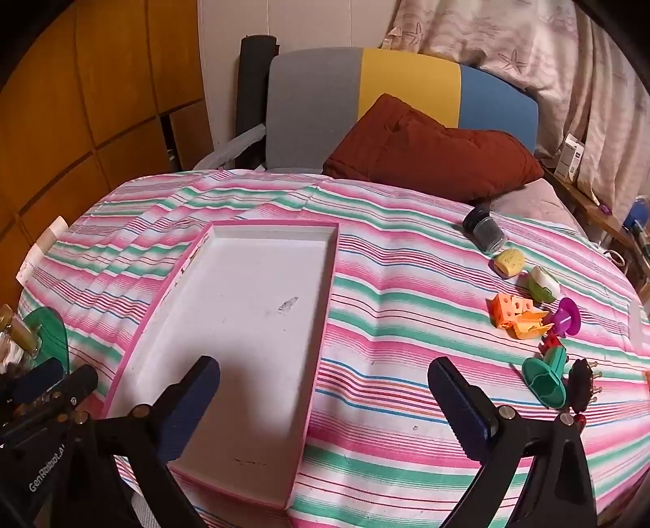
range the surface at x=478, y=301 to the surface at x=462, y=269 ... 56 mm
distance from camera to the surface at x=462, y=269 ... 303 mm
the surface at x=283, y=241 z distance from camera ... 329 mm
the surface at x=478, y=301 distance from viewpoint ... 265 mm
the surface at x=273, y=122 camera depth ... 862 mm
